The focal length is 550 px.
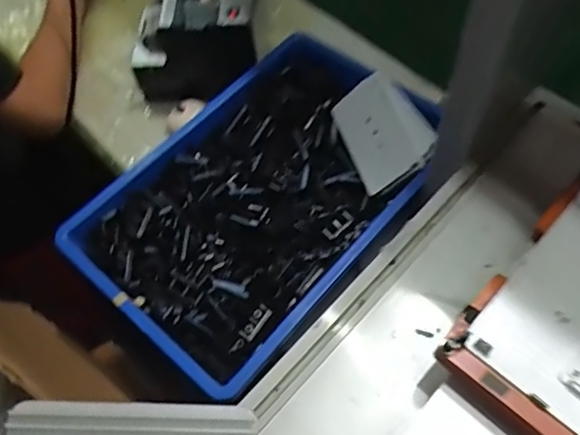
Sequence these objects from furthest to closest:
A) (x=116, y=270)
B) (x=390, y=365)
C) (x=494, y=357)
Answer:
(x=116, y=270)
(x=390, y=365)
(x=494, y=357)

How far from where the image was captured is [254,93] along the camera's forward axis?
2.425 ft

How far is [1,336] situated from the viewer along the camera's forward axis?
2.311 feet

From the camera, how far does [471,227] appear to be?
1.721 ft

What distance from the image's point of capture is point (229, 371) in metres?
0.542

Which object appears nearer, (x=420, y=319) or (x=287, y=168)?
(x=420, y=319)

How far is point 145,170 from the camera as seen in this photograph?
2.262 ft

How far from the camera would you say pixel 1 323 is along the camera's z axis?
712 millimetres

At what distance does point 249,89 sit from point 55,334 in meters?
0.434

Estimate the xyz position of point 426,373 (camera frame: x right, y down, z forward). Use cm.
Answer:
(11.4, 13.1, 45.9)

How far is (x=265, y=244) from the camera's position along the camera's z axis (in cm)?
65.5

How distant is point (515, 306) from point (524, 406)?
0.237 feet

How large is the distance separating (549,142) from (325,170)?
10.25 inches

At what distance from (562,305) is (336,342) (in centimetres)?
18.3

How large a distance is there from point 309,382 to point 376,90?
0.378 metres

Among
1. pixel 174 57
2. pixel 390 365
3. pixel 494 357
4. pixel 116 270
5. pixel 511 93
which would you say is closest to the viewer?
pixel 494 357

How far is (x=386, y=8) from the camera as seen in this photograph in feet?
3.713

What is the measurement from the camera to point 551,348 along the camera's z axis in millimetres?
400

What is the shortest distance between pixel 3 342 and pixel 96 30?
0.563 metres

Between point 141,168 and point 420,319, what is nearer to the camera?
point 420,319

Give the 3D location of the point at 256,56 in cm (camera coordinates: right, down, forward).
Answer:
(-4.7, -22.4, 76.2)

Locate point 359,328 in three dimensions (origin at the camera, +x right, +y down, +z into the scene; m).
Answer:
(0.062, 0.098, 0.487)

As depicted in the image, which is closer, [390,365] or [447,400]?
[447,400]
